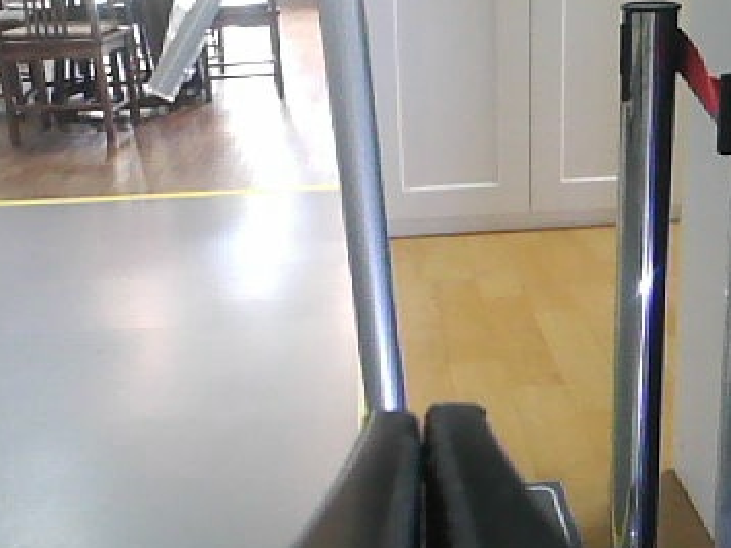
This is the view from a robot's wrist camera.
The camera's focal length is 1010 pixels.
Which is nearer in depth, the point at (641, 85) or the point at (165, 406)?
The nearer one is the point at (641, 85).
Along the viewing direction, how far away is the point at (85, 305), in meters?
I'd estimate 2.68 m.
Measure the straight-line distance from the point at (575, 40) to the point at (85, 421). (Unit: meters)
That's roughly 1.45 m.
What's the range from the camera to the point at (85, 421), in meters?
Estimated at 2.13 m.
